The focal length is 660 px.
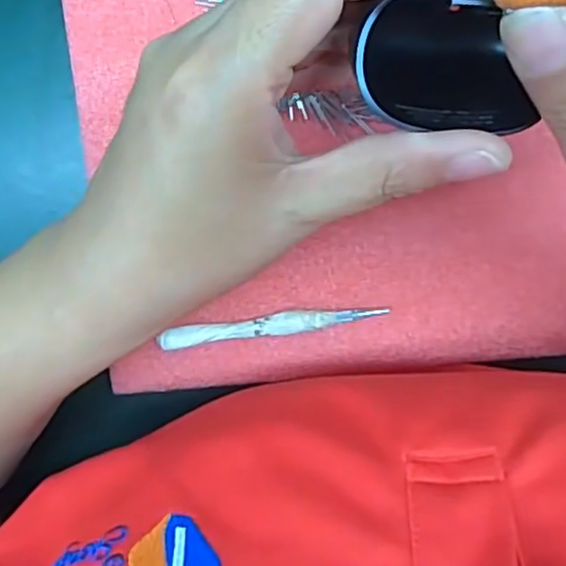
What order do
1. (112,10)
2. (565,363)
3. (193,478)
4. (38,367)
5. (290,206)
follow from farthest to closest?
1. (565,363)
2. (112,10)
3. (193,478)
4. (38,367)
5. (290,206)

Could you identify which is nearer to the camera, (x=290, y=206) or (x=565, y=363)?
(x=290, y=206)

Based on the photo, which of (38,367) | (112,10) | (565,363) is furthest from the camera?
(565,363)

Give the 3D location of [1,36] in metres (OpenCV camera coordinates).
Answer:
(-0.147, -0.128, 0.314)

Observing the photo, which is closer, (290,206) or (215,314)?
(290,206)

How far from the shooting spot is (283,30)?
0.484ft

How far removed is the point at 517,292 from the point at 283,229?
184mm

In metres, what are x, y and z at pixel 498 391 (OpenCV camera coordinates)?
(0.073, 0.035, 0.250)

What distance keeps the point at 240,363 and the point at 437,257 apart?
0.11 m

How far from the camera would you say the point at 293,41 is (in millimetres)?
150

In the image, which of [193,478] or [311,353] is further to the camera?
[311,353]

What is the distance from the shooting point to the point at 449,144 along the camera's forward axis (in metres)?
0.17

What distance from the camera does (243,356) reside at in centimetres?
33.6

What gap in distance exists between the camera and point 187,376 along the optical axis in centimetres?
33.7

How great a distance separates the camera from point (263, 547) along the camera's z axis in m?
0.22

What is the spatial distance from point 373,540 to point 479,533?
31mm

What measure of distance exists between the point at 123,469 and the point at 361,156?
143 millimetres

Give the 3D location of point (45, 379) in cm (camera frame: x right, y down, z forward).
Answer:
(-7.6, 3.0, 21.1)

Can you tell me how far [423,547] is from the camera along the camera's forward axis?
21.6 centimetres

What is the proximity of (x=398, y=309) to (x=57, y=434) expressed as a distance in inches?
6.98

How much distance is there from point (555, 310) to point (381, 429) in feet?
0.45

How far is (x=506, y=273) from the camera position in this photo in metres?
0.33

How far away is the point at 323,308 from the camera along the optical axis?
1.085ft
